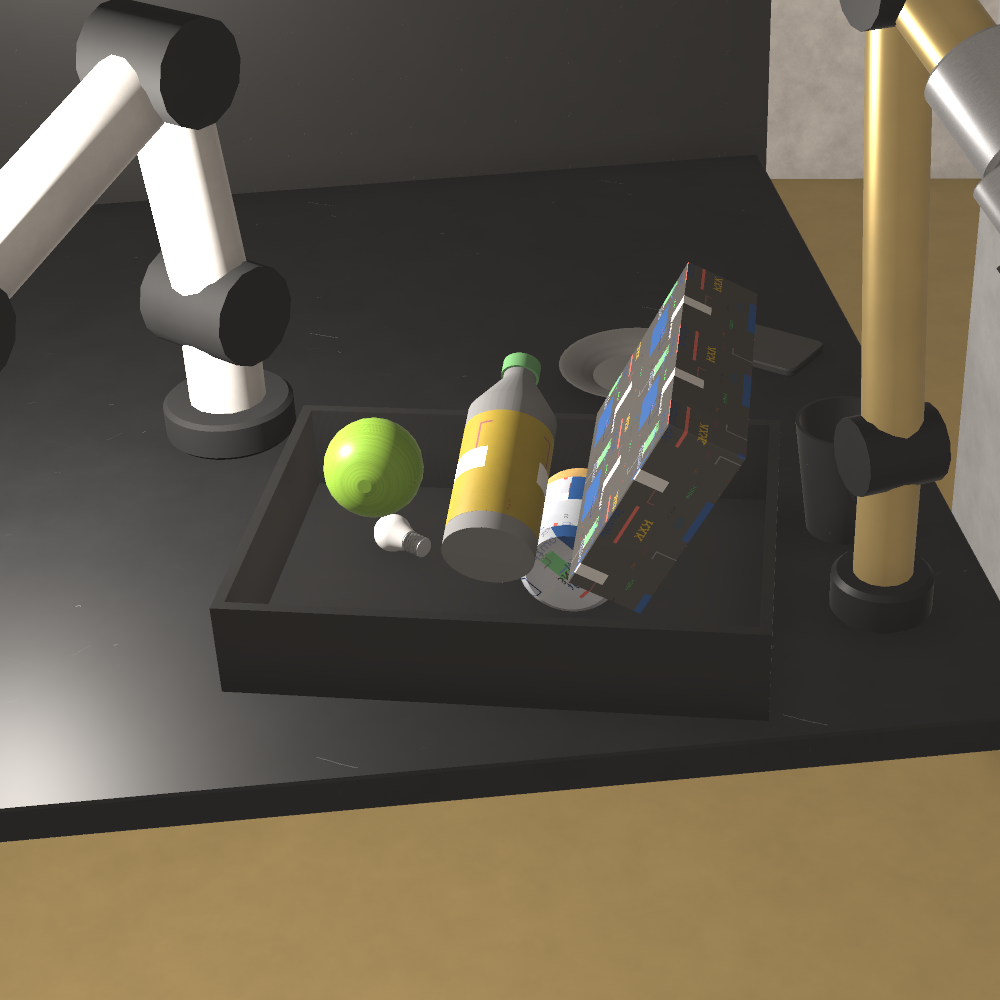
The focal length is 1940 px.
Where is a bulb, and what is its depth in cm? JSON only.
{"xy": [400, 536], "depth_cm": 155.7}
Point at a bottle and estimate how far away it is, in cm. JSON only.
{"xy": [501, 477], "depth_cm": 142.9}
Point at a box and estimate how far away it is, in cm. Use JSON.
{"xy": [666, 439], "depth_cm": 131.0}
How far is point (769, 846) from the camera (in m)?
2.328
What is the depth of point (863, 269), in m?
1.349
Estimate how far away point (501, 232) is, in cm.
211.4
